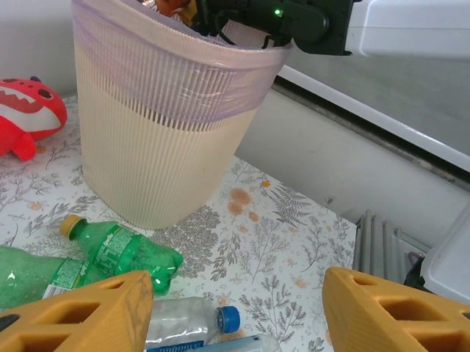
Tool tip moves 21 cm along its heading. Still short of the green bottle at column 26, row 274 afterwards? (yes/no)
no
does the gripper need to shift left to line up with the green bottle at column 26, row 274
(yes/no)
yes
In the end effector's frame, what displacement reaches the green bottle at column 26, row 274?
21.1 cm to the left / 14.2 cm down / 14.7 cm forward
